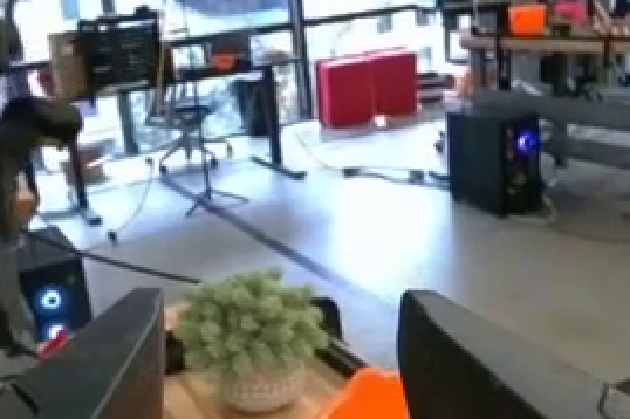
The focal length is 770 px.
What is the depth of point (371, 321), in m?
2.87
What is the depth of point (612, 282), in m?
2.95
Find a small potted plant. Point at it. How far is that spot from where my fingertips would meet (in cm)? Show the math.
Where the fingertips would meet: at (305, 334), depth: about 10.9 cm
Small potted plant: at (251, 335), depth: about 73.3 cm
Ahead = object depth - fingertip depth = 73.3 - 10.9 = 62.4 cm
Right of the fingertips: about 0.9 cm
Down from the fingertips: about 10.8 cm
Distance = sqrt(ahead^2 + right^2 + down^2) = sqrt(62.4^2 + 0.9^2 + 10.8^2) = 63.3 cm
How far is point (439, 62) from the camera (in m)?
5.57
